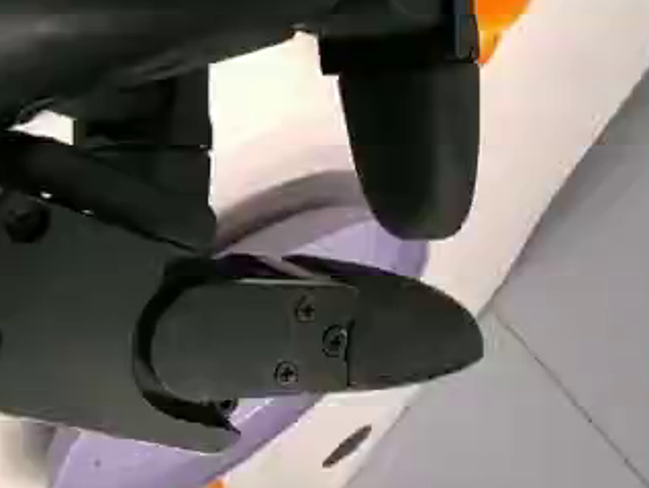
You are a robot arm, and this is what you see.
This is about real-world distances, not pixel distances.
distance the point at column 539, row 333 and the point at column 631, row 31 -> 253 mm
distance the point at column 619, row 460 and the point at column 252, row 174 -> 421 mm
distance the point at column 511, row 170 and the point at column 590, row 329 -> 172 mm
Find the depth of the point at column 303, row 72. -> 260 mm
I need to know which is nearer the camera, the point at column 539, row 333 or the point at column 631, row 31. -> The point at column 631, row 31
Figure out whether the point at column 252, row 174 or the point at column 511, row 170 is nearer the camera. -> The point at column 252, row 174
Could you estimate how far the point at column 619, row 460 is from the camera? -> 579 mm
